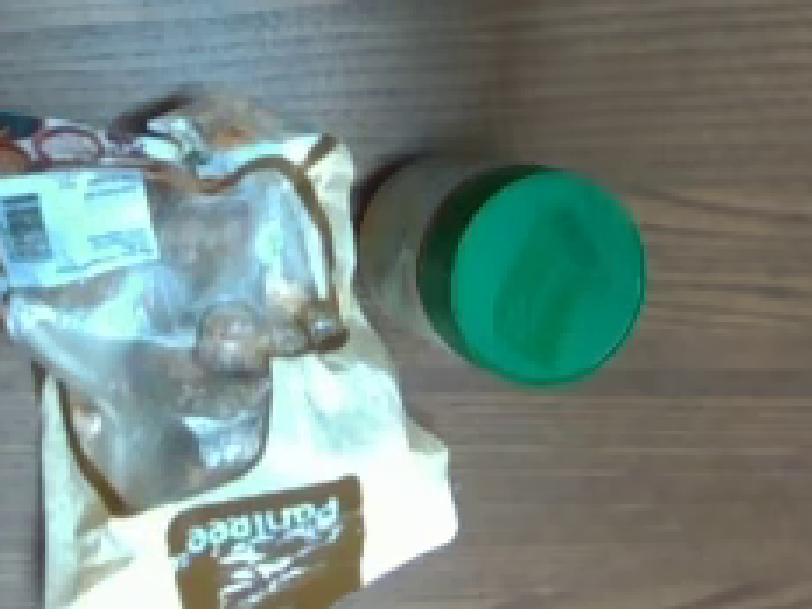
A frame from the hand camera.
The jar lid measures 7.0 cm across.
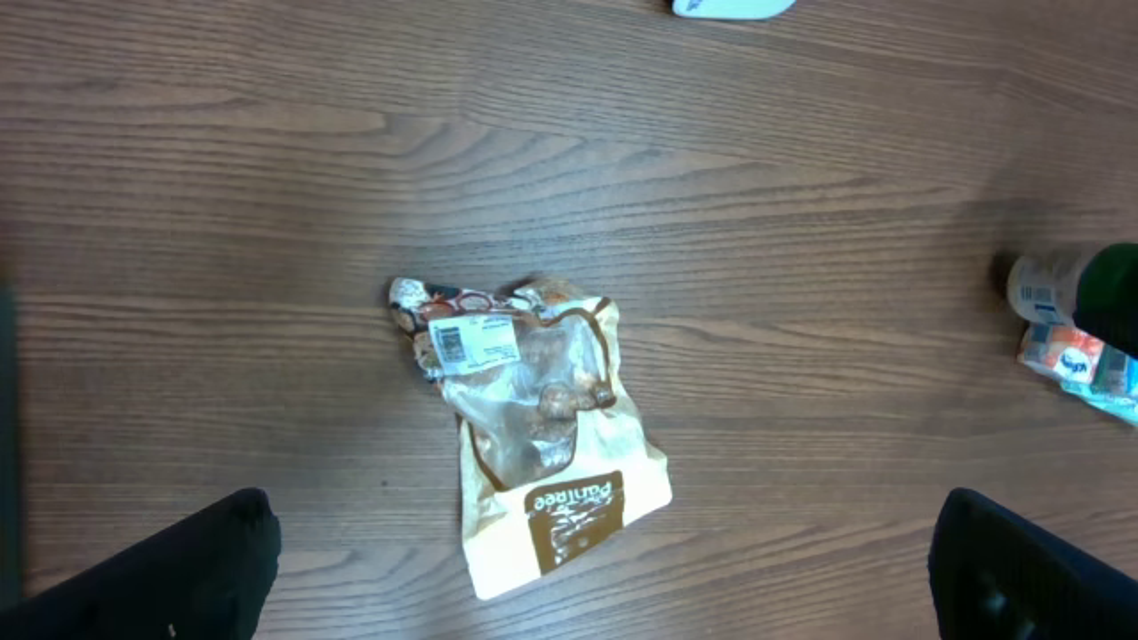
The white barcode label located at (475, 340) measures 4.7 cm across.
